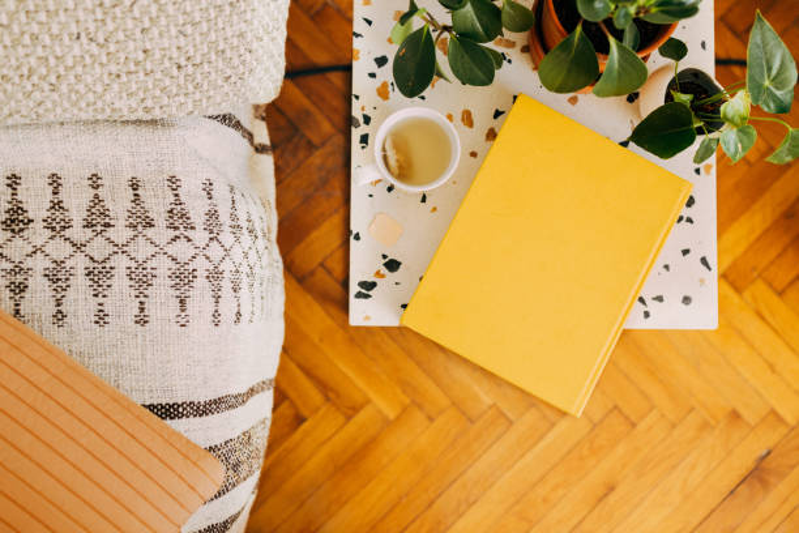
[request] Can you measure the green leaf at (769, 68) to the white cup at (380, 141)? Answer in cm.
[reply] approx. 36.0 cm
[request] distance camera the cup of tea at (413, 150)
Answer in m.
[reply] approx. 0.797 m
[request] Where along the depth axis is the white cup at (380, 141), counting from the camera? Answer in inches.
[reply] approx. 30.2 in
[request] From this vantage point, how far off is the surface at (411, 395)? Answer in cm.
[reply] approx. 103.2 cm
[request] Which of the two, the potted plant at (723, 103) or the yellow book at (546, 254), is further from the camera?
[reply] the yellow book
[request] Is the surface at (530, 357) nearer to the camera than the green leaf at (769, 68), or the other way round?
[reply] the green leaf at (769, 68)
